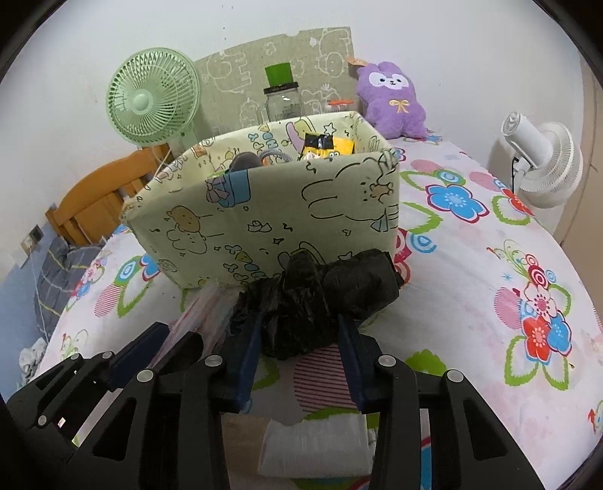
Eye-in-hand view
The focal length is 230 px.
Which is the more distant of pixel (308, 366) and pixel (386, 124)? -> pixel (386, 124)
Depth-wise, pixel (270, 313) or pixel (259, 62): which comes first? -> pixel (270, 313)
What distance separates pixel (434, 280) from the camera? Use inches. -> 6.2 inches
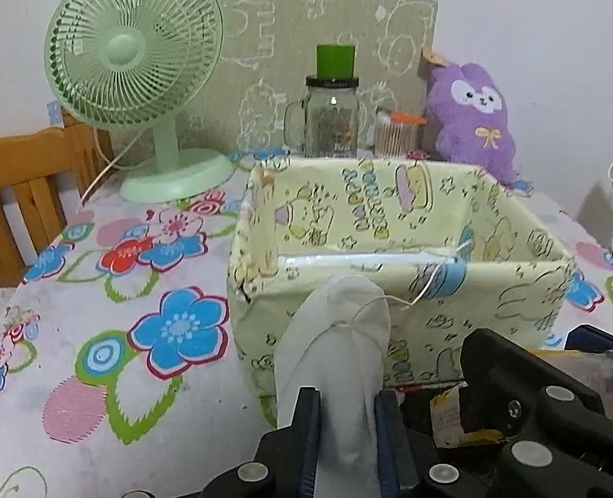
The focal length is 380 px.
Which is the more distant of pixel (61, 355) and pixel (381, 19)? -> pixel (381, 19)
Depth-wise, pixel (197, 289) or pixel (551, 333): which comes first? -> pixel (551, 333)
What distance separates pixel (250, 399) from the camera? Use inches. -> 9.0 inches
